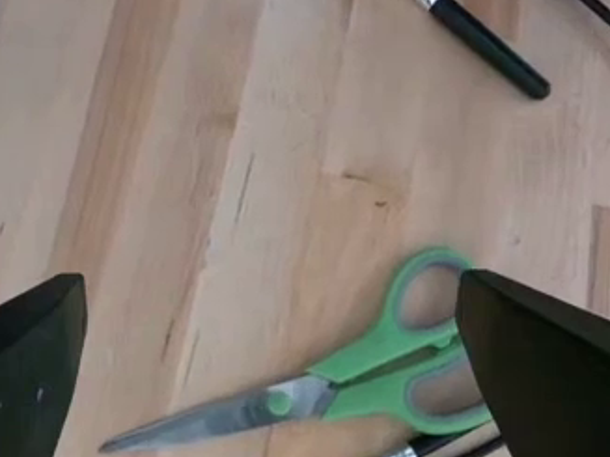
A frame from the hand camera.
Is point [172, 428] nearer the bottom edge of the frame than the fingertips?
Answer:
yes
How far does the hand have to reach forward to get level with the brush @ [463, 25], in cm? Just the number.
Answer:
22
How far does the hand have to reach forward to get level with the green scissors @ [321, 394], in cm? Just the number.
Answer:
12
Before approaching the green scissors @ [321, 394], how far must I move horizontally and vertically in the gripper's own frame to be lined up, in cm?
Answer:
3 to the right and 11 down
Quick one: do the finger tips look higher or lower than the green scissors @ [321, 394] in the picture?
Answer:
higher
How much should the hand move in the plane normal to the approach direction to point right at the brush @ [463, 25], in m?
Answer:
0.11 to the right and 0.03 up
